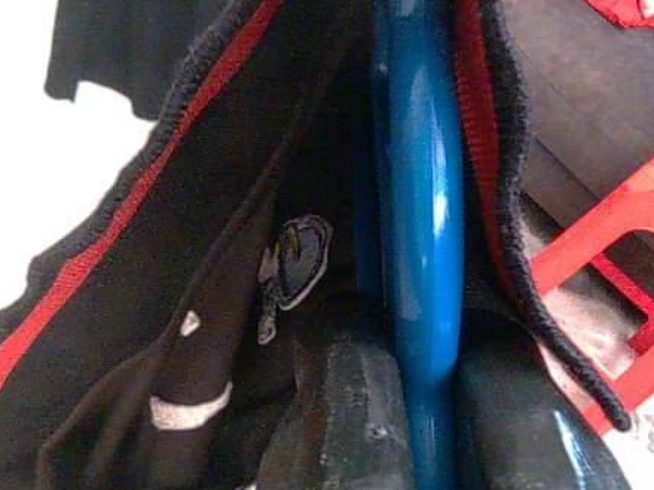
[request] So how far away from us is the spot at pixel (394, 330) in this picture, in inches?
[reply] I'd say 3.0 inches.
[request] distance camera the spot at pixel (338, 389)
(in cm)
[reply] Looks like 6.6 centimetres.
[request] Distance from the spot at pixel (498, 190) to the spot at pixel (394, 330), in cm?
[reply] ~2.2 centimetres
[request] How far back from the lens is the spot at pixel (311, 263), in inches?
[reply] Maybe 4.7 inches.
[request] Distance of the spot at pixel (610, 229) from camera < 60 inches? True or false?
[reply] true
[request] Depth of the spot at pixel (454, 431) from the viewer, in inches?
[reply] Looks like 2.8 inches.
